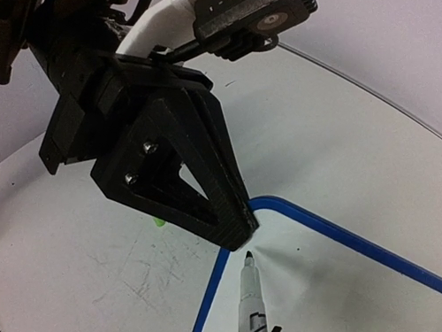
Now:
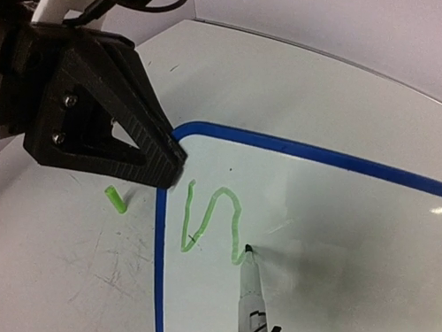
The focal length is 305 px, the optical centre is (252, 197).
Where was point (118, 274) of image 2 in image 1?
[146, 285]
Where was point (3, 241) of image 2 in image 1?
[35, 226]
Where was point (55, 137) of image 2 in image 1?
[128, 178]
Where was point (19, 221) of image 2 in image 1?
[53, 210]
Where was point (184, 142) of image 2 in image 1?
[258, 213]
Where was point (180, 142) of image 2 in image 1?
[255, 212]
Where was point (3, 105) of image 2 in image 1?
[78, 143]
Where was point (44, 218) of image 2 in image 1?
[80, 213]
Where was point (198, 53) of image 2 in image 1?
[254, 72]
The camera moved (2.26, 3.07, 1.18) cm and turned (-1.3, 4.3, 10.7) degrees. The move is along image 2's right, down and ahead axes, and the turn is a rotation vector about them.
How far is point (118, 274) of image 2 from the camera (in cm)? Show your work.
Same point in image 1: (146, 285)
Lens distortion: too large to triangulate
Depth ≈ 29.6 cm
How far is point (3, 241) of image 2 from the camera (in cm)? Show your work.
Same point in image 1: (35, 226)
Lens distortion: too large to triangulate
Depth ≈ 31.7 cm
